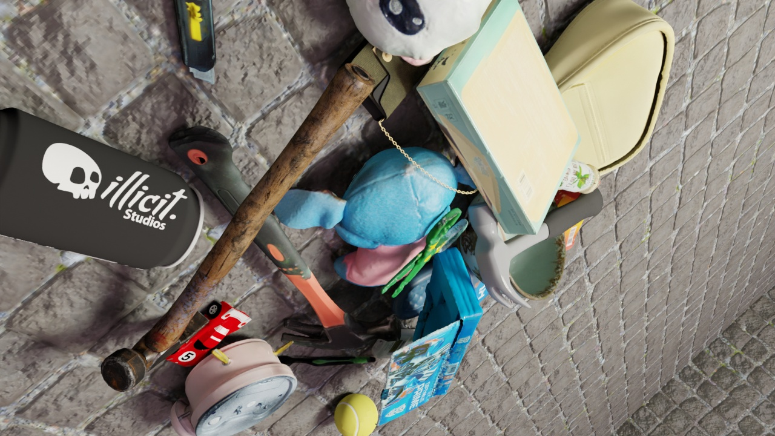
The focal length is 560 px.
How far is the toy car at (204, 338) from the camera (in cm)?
58.4
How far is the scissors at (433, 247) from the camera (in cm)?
58.5
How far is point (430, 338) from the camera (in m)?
0.625
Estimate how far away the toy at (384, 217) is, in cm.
59.3
